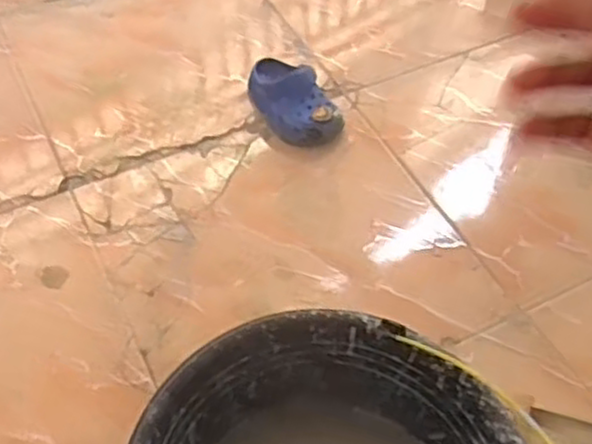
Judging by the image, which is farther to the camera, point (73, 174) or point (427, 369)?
point (73, 174)

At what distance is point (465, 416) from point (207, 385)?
8.25 inches

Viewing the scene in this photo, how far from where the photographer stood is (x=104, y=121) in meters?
1.016

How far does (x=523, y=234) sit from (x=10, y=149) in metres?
0.660

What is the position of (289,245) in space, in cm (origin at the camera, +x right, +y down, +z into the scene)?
(-0.9, 2.8, 90.3)

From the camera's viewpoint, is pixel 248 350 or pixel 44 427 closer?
pixel 248 350

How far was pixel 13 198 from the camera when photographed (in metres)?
0.928

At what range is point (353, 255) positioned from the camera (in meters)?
0.896

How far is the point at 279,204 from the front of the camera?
0.941 meters

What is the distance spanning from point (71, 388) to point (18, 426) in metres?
0.063

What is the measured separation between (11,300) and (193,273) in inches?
8.15

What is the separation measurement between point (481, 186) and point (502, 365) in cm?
24.8

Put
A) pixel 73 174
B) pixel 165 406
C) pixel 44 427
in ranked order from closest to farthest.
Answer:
pixel 165 406 → pixel 44 427 → pixel 73 174

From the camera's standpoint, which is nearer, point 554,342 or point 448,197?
point 554,342

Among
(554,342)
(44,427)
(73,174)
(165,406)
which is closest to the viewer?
(165,406)

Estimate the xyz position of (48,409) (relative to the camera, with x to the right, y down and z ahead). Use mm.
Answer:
(-255, 193, 765)

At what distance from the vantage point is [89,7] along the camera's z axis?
1.177 meters

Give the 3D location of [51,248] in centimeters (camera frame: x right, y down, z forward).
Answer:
(-29.3, 3.2, 88.6)

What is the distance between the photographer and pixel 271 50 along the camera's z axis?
3.552ft

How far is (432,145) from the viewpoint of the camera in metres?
1.007

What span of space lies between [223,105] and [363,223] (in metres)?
0.270

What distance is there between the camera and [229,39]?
1070mm

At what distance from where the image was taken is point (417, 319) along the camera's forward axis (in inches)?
33.22
